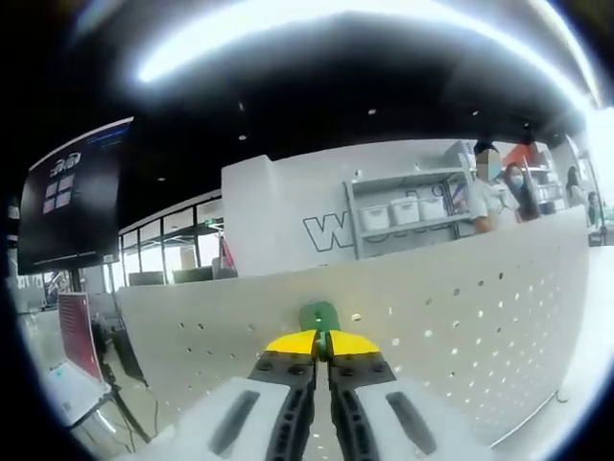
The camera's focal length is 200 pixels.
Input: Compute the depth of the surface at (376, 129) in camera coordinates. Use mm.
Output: 2486 mm
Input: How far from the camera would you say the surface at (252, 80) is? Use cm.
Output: 144.7 cm
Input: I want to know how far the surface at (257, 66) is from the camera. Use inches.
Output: 51.3 in
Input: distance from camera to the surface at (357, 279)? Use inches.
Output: 5.0 in
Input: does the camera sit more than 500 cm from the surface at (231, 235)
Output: No
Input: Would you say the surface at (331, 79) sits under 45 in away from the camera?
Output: No
